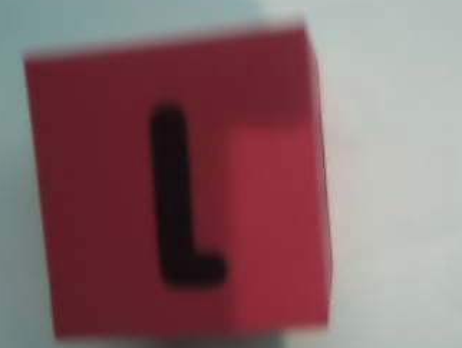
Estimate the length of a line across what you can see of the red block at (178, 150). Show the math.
Actual size ≈ 5.1 cm
Edge pixels: (168, 41), (197, 333)
Size in the image = √((197 - 168)² + (333 - 41)²) = 293 px
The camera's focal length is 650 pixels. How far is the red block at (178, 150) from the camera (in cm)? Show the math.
Depth = focal length × actual size / size in the image = 650 × 5.1 / 293 = 11.3 cm
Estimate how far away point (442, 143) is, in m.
0.153
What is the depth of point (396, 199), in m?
0.156
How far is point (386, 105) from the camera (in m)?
0.155
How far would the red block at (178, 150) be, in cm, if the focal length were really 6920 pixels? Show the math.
Depth = focal length × actual size / size in the image = 6920 × 5.1 / 293 = 120.5 cm
